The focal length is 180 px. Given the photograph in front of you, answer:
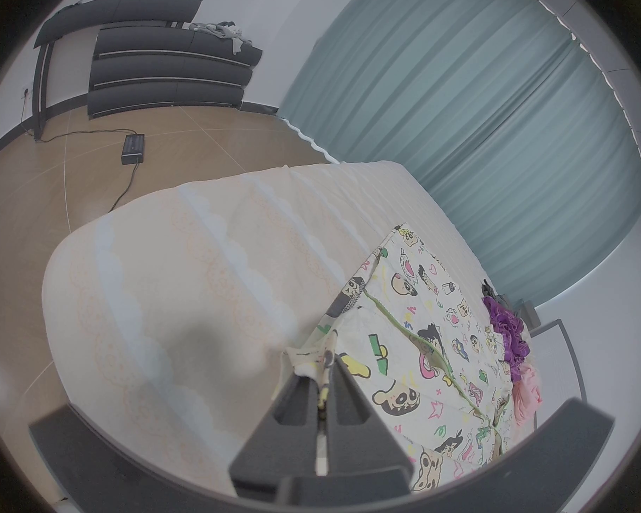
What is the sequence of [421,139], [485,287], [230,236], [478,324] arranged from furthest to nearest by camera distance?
[421,139] > [485,287] > [478,324] > [230,236]

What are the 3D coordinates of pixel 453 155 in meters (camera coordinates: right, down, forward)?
(1.012, -0.778, 1.094)

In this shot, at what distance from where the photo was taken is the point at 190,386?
0.214 ft

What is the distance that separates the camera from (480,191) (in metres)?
1.089

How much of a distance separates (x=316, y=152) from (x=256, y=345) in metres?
1.845

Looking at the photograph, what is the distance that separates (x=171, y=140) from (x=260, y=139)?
2.121 feet

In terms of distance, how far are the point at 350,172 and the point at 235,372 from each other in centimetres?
40.7

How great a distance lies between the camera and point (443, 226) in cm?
73.7

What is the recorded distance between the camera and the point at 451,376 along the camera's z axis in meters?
0.161

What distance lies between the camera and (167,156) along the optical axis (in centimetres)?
62.9

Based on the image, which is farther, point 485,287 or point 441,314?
point 485,287

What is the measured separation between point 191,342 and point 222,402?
3.5 cm

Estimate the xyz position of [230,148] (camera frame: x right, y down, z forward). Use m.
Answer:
(-0.529, -0.635, 0.915)

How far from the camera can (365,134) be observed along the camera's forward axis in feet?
4.494

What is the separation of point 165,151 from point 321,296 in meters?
1.039

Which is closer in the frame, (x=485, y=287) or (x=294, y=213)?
(x=294, y=213)

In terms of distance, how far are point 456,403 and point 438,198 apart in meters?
1.543

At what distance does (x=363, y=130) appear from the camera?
1.358m

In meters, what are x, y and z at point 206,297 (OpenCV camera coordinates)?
(-0.067, 0.024, 0.096)

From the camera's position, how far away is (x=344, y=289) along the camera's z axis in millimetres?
165

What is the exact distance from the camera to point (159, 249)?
0.092m

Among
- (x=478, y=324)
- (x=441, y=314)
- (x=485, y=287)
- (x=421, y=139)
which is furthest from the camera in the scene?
(x=421, y=139)
